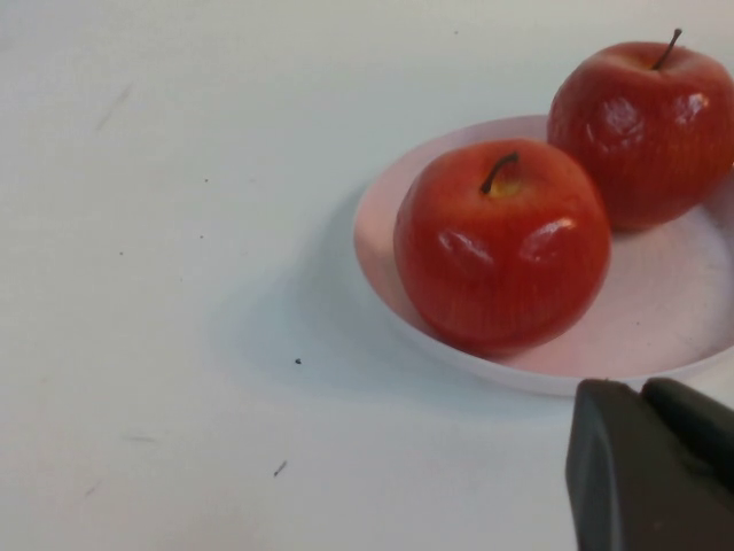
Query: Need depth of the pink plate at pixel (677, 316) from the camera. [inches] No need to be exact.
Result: 11 in.
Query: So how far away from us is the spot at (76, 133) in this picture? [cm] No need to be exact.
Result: That's 47 cm.
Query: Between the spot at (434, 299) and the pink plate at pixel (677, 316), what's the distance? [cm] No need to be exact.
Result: Best guess: 11 cm.
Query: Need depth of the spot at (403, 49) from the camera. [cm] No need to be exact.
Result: About 51 cm.
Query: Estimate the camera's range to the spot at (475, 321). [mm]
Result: Somewhere near 240 mm.
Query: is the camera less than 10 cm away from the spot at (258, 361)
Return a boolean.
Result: False
